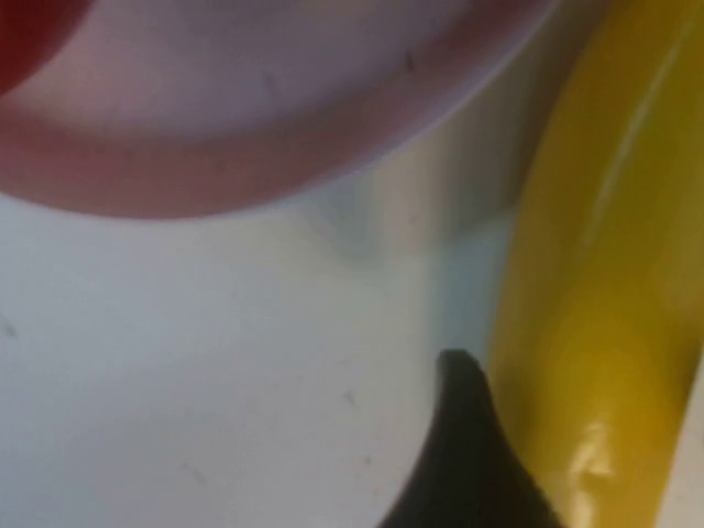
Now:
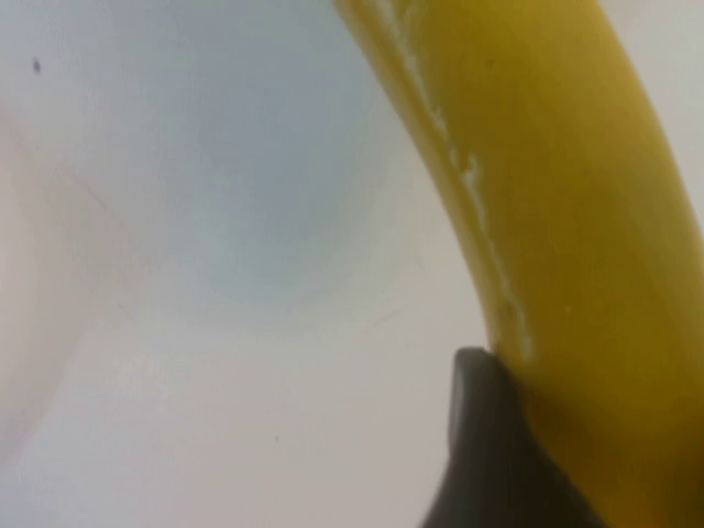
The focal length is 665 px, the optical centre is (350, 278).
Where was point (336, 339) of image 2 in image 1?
out of view
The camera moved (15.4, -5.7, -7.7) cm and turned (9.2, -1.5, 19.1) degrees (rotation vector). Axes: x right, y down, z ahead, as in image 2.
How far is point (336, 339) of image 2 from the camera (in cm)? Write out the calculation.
Same point in image 1: out of view, so can't triangulate
Estimated depth: about 23.0 cm
